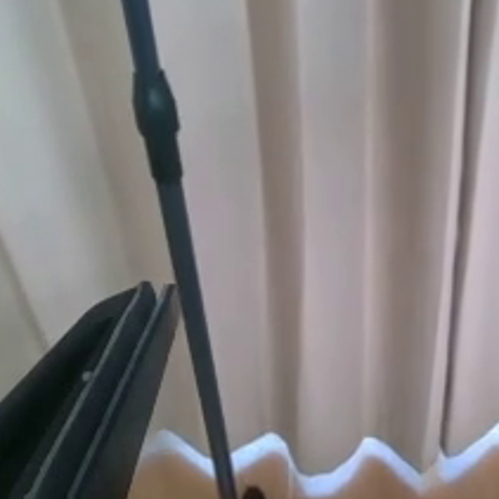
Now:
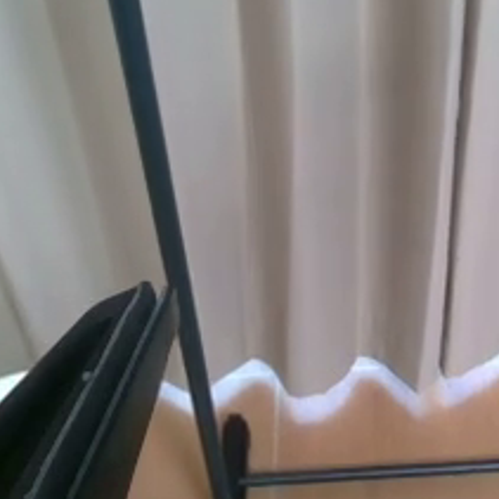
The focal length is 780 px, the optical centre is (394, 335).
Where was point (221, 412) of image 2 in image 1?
[240, 479]
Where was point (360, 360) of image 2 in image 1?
[366, 440]
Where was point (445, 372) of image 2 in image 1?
[443, 448]
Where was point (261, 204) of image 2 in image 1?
[279, 313]
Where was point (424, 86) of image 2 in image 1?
[424, 222]
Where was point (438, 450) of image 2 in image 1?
out of view
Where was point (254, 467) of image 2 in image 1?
out of view
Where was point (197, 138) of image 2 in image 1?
[223, 260]
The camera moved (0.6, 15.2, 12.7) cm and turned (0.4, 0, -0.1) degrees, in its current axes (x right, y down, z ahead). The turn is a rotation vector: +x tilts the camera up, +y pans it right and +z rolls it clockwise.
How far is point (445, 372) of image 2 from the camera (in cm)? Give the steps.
Same point in image 1: (443, 448)
Lens distortion: small
Corrected for the turn = (443, 448) rotated by (-0.4, 0, 0.1) degrees = (443, 454)
Shift in y = 454 - 372 = 82 px
Pixels from centre = 454 - 335 = 119 px
Depth = (focal length * move down - pixels from centre * move ahead) / shift = (780 * 15.2 - 119 * 12.7) / 82 = (11856 - 1511.3) / 82 = 10344.7 / 82 = 126.2 cm
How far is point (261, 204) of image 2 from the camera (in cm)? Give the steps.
Same point in image 1: (279, 313)
Lens distortion: small
Corrected for the turn = (279, 313) rotated by (-0.4, 0, 0.1) degrees = (279, 318)
Shift in y = 318 - 204 = 114 px
Pixels from centre = 318 - 335 = -17 px
Depth = (focal length * move down - pixels from centre * move ahead) / shift = (780 * 15.2 - (-17) * 12.7) / 114 = (11856 - (-215.9)) / 114 = 12071.9 / 114 = 105.9 cm
